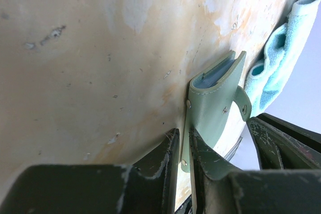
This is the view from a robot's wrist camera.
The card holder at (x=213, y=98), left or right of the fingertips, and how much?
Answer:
Right by 0.9 inches
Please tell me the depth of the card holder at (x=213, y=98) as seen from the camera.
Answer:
5.6 inches
